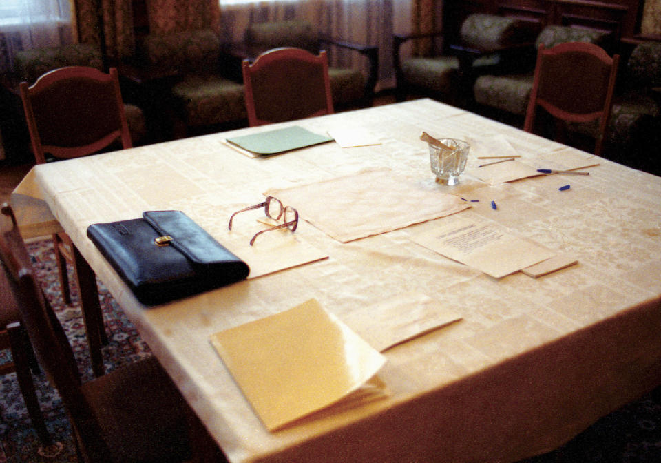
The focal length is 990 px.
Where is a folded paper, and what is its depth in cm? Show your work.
Location: (369, 203)
Endpoints: (268, 193), (469, 204)
Size in pixels = sqrt((469 - 268)^2 + (204 - 193)^2) = 201 px
Actual size ≈ 48.0 cm
Depth = focal length * actual size / size in pixels = 990 * 48.0 / 201 = 236.4 cm
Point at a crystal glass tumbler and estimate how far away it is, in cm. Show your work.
Location: (448, 160)
Endpoints: (444, 183), (452, 138)
Size in pixels = sqrt((452 - 444)^2 + (183 - 138)^2) = 46 px
Actual size ≈ 11.3 cm
Depth = focal length * actual size / size in pixels = 990 * 11.3 / 46 = 243.2 cm
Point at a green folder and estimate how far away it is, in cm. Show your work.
Location: (278, 140)
Endpoints: (227, 140), (330, 138)
Size in pixels = sqrt((330 - 227)^2 + (140 - 138)^2) = 103 px
Actual size ≈ 28.8 cm
Depth = focal length * actual size / size in pixels = 990 * 28.8 / 103 = 276.8 cm
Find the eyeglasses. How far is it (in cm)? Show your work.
Location: (273, 213)
Endpoints: (229, 218), (297, 214)
Size in pixels = sqrt((297 - 229)^2 + (218 - 214)^2) = 68 px
Actual size ≈ 15.8 cm
Depth = focal length * actual size / size in pixels = 990 * 15.8 / 68 = 230.0 cm
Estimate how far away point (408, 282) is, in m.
2.043
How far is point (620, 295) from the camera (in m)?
1.993
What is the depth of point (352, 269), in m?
2.086
